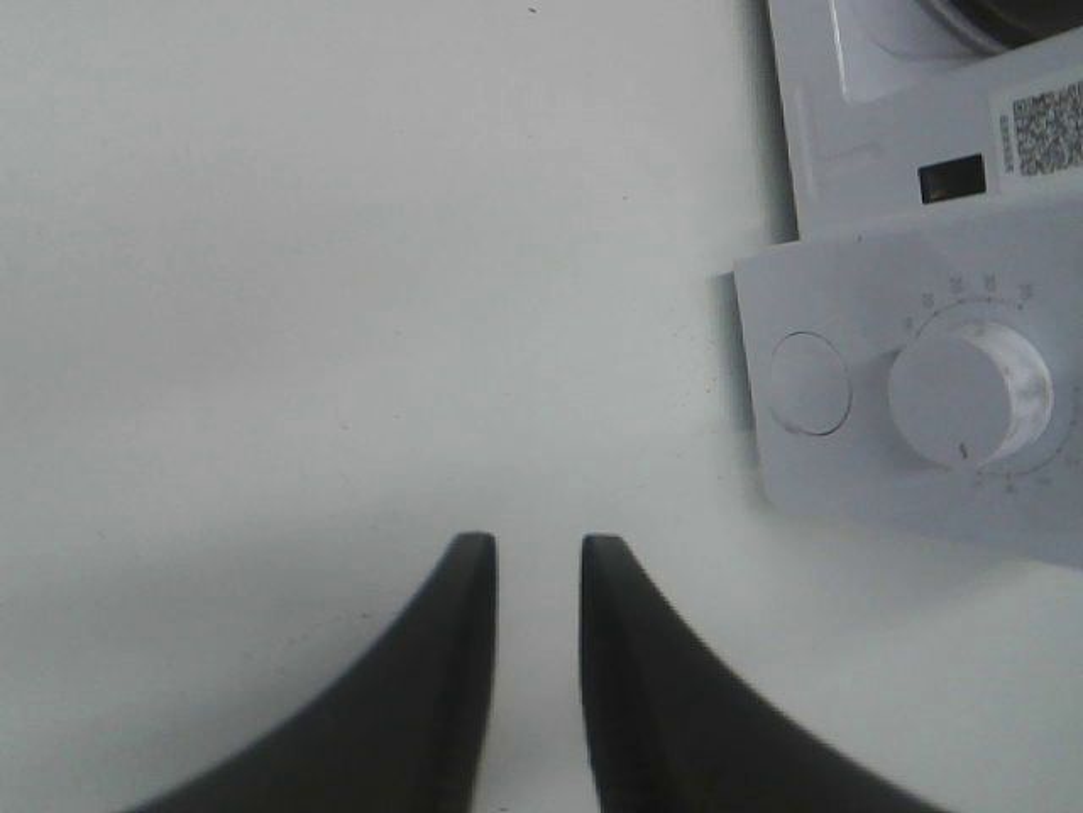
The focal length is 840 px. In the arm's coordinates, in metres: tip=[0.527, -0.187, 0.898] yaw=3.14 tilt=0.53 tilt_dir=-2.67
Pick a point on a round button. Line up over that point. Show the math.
Round button: pixel (809, 380)
Going straight down, the gripper lands at: (307, 426)
Offset right in the image ~ 0.158 m
Offset up in the image ~ 0.009 m
Image right, in the arm's axes = (cos(yaw), sin(yaw)) = (cos(3.14), sin(3.14)) = (-1.000, 0.002)
Image up, in the arm's axes = (-sin(yaw), cos(yaw)) = (-0.002, -1.000)
Move = offset right * image right + offset up * image up = 0.158 * (-1.000, 0.002) + 0.009 * (-0.002, -1.000) = (-0.158, -0.009) m
New position = tip + move = (0.527, -0.187) + (-0.158, -0.009) = (0.369, -0.196) m
Length of the move = sqrt((-0.158)**2 + (-0.009)**2) = 0.158 m
Lined up already (within 0.02 m)? 0.158 >= 0.02, so no
